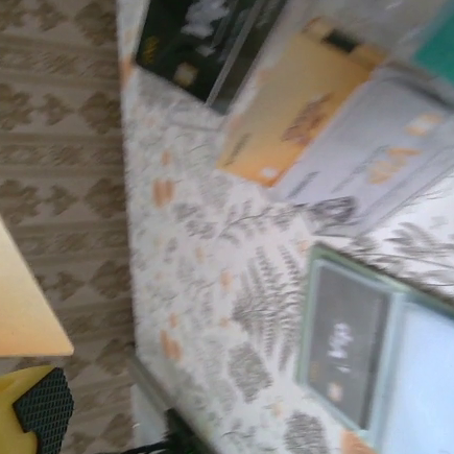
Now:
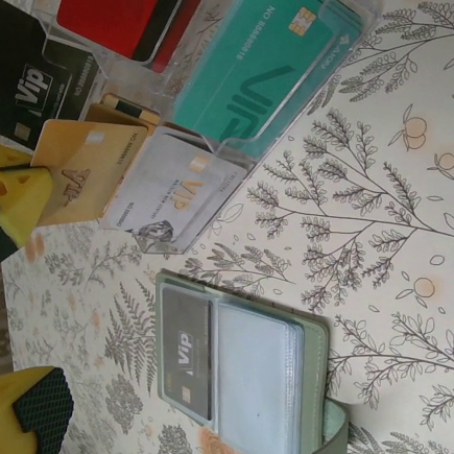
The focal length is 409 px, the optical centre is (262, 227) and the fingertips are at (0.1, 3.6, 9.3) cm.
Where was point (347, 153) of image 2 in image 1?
out of view
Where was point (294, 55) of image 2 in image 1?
out of view
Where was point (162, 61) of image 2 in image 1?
out of view
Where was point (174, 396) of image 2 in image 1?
[318, 388]
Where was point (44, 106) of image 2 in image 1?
[220, 41]
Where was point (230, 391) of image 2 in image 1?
[403, 410]
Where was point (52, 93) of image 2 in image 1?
[231, 22]
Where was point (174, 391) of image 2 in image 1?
[319, 383]
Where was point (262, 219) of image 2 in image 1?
out of view
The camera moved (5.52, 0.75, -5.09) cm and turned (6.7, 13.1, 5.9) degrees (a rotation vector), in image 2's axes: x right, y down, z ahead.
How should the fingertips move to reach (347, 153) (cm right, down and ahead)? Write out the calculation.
In image 1: out of view, so can't triangulate
Estimated depth ≈ 19.8 cm
Right of the camera = (x - centre x) · depth / focal length = (347 - 262) · 19.8 / 409 = 4.1 cm
Down from the camera = (y - centre y) · depth / focal length = (153 - 227) · 19.8 / 409 = -3.6 cm
Offset = (right, down, depth) - fingertips = (4.1, -3.6, 19.8) - (0.1, 3.6, 9.3) = (4.0, -7.2, 10.5) cm
If I closed now, would that point be between the fingertips? no
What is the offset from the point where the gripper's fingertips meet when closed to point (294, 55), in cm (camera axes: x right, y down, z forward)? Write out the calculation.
In image 1: out of view, so can't triangulate
Estimated depth ≈ 18.7 cm
Right of the camera = (x - centre x) · depth / focal length = (294 - 262) · 18.7 / 409 = 1.5 cm
Down from the camera = (y - centre y) · depth / focal length = (55 - 227) · 18.7 / 409 = -7.9 cm
Offset = (right, down, depth) - fingertips = (1.5, -7.9, 18.7) - (0.1, 3.6, 9.3) = (1.4, -11.5, 9.4) cm
If I closed now, would that point be between the fingertips? no
